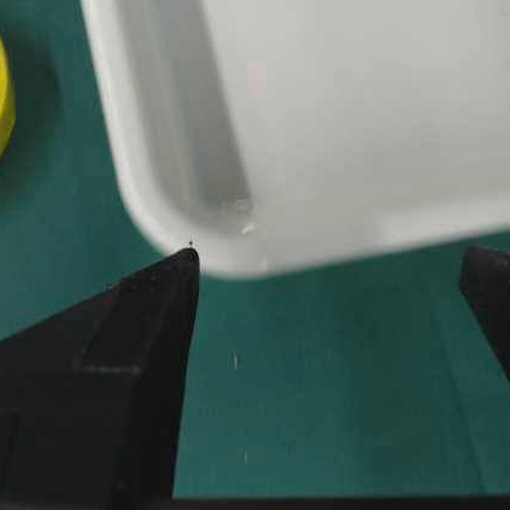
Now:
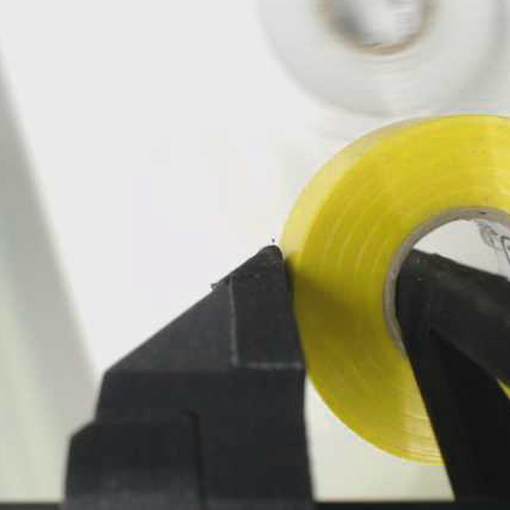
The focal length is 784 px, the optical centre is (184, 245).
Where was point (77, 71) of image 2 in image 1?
out of view
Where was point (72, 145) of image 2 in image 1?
out of view
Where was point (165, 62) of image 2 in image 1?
out of view
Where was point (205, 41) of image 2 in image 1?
out of view
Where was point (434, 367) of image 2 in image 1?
on the gripper
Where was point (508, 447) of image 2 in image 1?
on the gripper
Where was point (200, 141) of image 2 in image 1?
out of view
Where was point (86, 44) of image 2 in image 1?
out of view
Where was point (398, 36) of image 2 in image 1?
out of view
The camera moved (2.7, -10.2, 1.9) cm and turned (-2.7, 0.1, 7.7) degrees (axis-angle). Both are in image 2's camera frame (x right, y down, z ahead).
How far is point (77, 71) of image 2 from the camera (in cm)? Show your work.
In image 1: out of view, so can't triangulate
Estimated depth: about 24.8 cm
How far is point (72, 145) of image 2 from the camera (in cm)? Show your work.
In image 1: out of view, so can't triangulate
Estimated depth: about 24.4 cm
